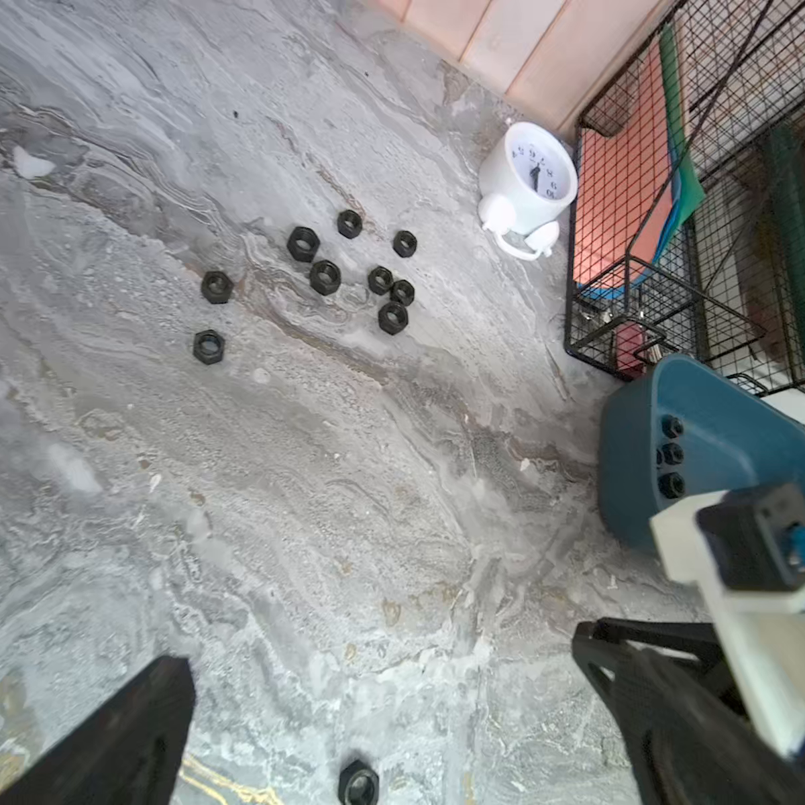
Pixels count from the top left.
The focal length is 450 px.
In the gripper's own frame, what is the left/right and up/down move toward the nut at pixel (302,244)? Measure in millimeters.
75 to the left / 41 up

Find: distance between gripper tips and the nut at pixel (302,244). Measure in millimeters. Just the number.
298

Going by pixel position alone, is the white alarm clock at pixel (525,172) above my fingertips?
yes

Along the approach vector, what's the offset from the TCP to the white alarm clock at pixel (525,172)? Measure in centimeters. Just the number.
40.8

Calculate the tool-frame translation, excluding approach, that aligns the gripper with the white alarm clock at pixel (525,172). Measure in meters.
0.114 to the right / 0.085 up

